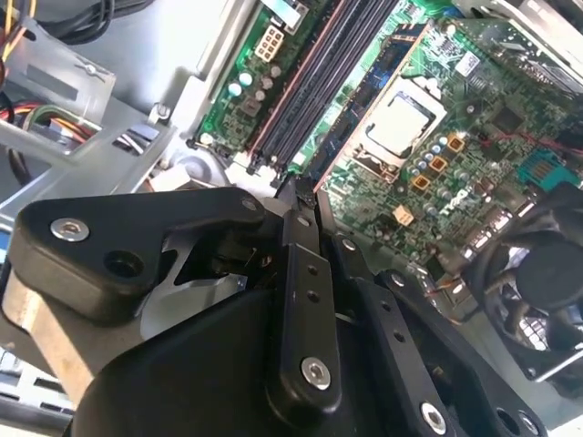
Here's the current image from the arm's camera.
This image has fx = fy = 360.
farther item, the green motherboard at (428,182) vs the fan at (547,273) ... The green motherboard
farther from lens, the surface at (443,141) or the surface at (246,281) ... The surface at (443,141)
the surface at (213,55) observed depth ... 245 millimeters
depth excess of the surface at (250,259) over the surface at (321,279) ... 20 millimeters
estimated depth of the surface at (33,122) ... 200 millimeters
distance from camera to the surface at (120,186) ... 176 millimeters
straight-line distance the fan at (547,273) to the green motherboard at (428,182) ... 99 millimeters
